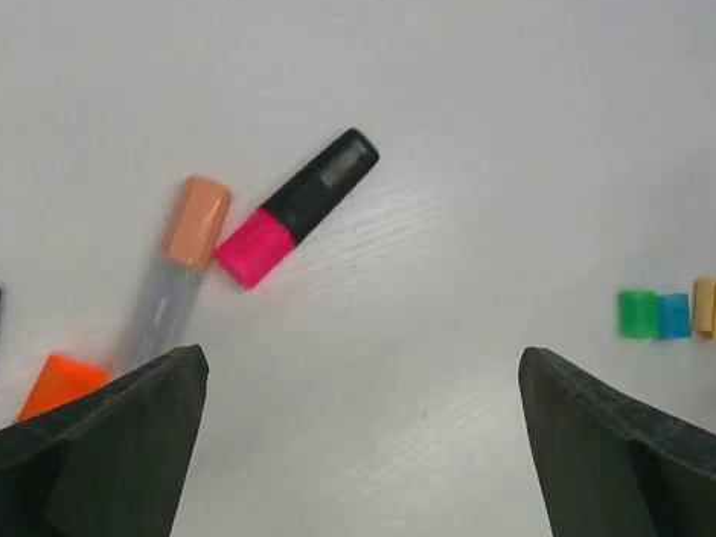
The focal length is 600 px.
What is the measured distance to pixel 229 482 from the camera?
0.284 meters

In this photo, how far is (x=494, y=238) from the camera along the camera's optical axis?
1.169ft

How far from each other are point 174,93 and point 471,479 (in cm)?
25.7

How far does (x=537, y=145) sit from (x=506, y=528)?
0.233m

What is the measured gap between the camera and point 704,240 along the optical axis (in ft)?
1.379

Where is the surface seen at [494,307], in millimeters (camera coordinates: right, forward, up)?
(81, 349, -23)

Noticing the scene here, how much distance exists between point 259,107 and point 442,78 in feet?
0.376

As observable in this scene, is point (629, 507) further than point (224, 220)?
No

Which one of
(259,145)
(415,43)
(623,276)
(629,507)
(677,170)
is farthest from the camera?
(677,170)

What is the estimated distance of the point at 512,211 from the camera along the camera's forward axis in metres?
0.364

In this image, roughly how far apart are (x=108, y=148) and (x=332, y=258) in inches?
4.72

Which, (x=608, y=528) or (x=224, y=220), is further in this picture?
(x=224, y=220)

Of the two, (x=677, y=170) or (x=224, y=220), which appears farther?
(x=677, y=170)

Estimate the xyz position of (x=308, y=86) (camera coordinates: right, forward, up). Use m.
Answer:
(-0.026, 0.327, 0.098)

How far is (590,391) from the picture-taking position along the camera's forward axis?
4.12 inches

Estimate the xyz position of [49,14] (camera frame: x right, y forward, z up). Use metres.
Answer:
(-0.143, 0.285, 0.117)

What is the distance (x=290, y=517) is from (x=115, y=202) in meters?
0.173

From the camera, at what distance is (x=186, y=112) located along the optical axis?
0.302 m

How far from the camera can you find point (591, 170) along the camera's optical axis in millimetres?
391

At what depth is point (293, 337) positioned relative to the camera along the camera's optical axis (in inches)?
12.01

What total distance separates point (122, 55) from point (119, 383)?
8.97 inches

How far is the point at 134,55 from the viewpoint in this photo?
0.296 metres

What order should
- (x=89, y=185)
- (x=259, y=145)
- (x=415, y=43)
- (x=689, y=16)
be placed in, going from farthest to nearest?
(x=689, y=16), (x=415, y=43), (x=259, y=145), (x=89, y=185)
